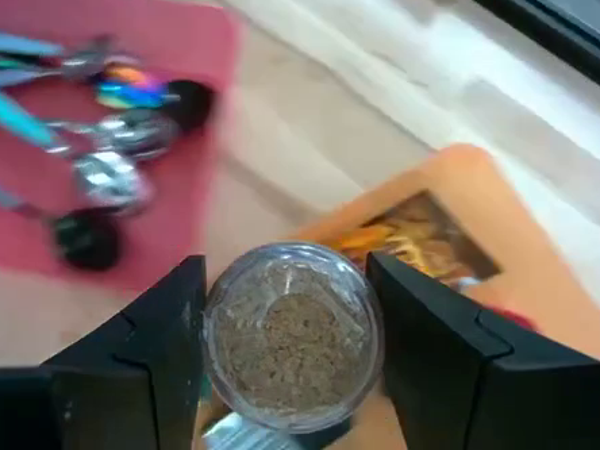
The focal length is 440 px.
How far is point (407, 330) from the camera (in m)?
0.081
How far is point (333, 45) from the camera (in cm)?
35.3
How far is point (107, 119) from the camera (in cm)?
31.9
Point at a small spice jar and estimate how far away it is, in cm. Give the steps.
Pixel: (292, 337)
Edge pixels: (203, 337), (383, 337)
Size in pixels = 383 - 203 = 180 px
Actual size ≈ 3.5 cm
Distance from the camera = focal length · actual size / size in pixels = 440 · 3.5 / 180 = 8.6 cm
